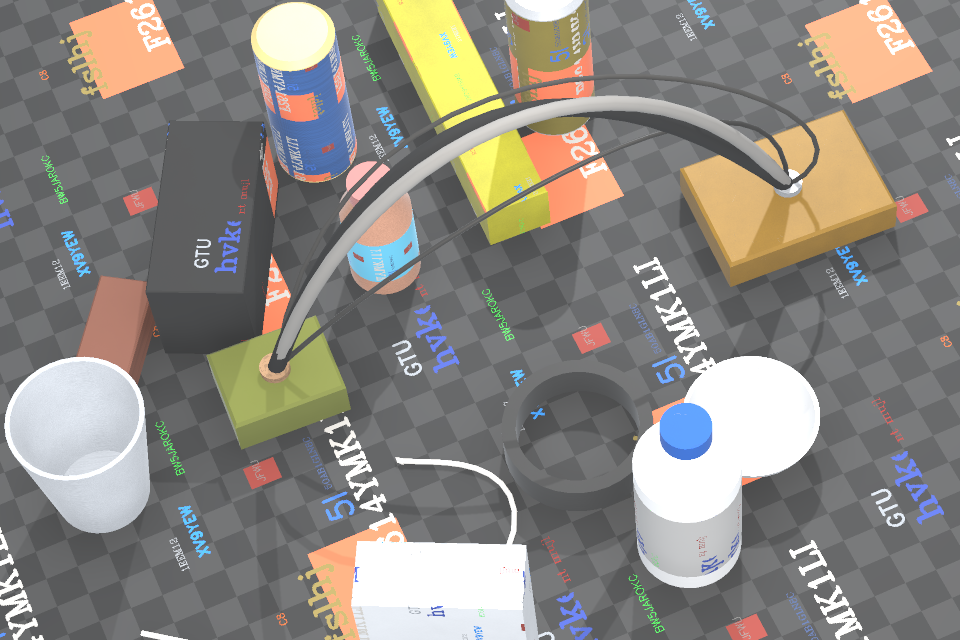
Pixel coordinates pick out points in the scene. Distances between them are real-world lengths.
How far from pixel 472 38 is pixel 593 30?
82mm

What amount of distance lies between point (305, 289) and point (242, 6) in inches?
13.45

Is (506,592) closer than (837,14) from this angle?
Yes

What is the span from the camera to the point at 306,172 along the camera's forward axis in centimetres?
194.2

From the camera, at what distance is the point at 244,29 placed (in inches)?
79.73

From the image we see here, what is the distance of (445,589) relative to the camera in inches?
62.82

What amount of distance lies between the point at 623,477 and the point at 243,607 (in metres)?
0.243

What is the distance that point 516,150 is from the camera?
6.271 feet

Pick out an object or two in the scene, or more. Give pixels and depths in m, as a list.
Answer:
- bottle [382, 238]: 1.852 m

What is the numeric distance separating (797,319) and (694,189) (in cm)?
10.7

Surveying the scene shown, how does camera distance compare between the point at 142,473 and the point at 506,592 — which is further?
the point at 142,473

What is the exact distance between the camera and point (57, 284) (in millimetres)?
1930

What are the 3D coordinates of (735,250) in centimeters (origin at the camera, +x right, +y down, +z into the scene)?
(16.1, -4.4, 187.3)

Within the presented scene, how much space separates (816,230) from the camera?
6.154 ft

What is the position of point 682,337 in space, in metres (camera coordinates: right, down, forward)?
(0.128, 0.011, 1.875)

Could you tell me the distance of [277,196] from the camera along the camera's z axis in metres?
1.950

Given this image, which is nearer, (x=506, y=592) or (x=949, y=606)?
(x=506, y=592)

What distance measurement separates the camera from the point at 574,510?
181.7 cm
